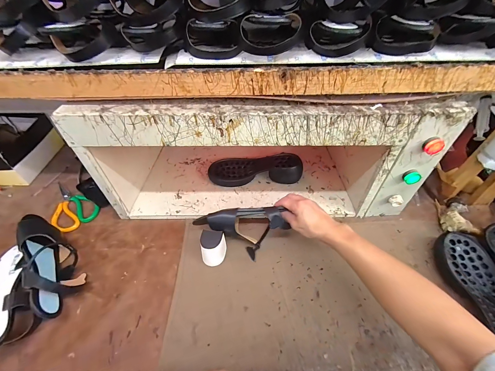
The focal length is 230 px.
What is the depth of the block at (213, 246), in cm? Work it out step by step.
Opposite edges: (213, 230), (213, 266)
Real size ≈ 7.5 cm
Apparent size = 266 - 230 = 36 px
Depth = focal length × real size / apparent size = 230 × 7.5 / 36 = 47.9 cm
